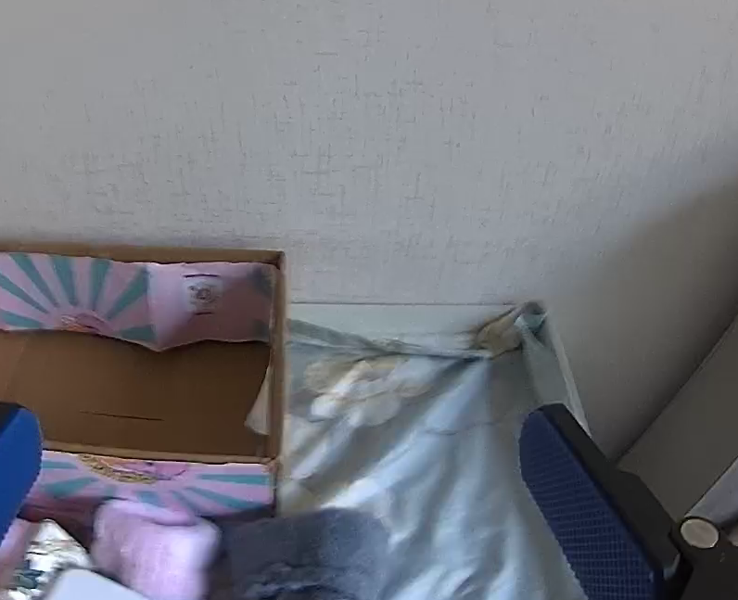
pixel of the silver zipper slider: not found
